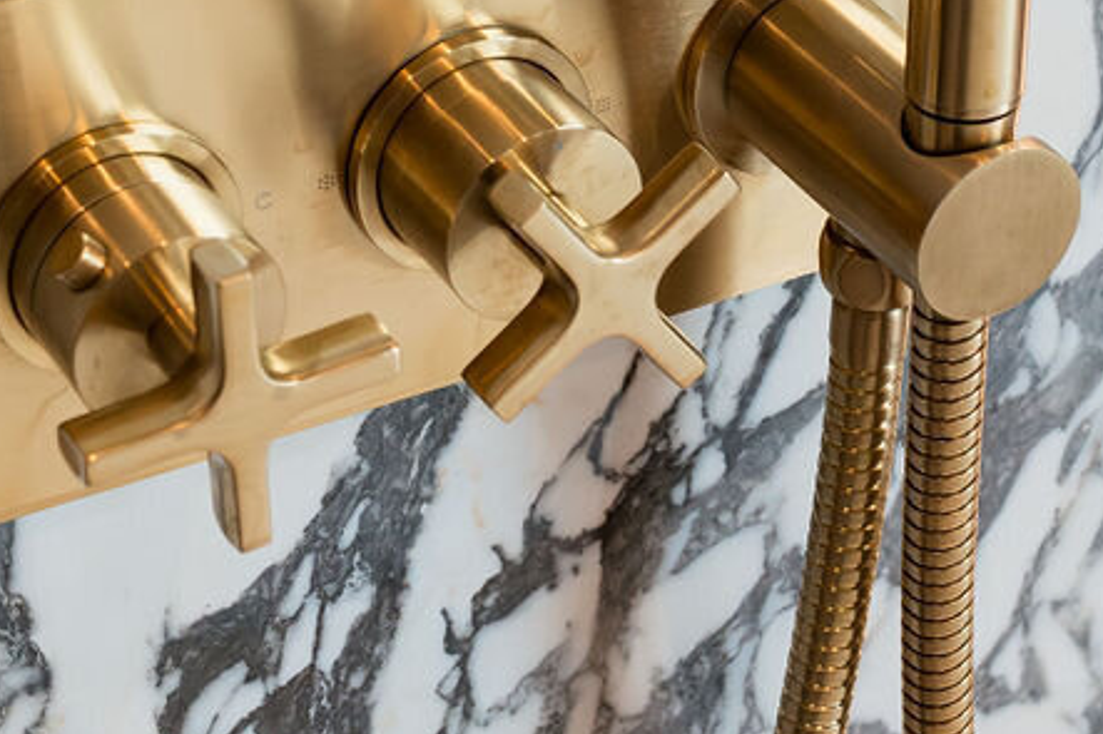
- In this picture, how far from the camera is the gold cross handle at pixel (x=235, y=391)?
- 90.6 cm
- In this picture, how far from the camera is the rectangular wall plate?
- 97.6 cm
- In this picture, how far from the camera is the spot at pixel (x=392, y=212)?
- 98.8 cm
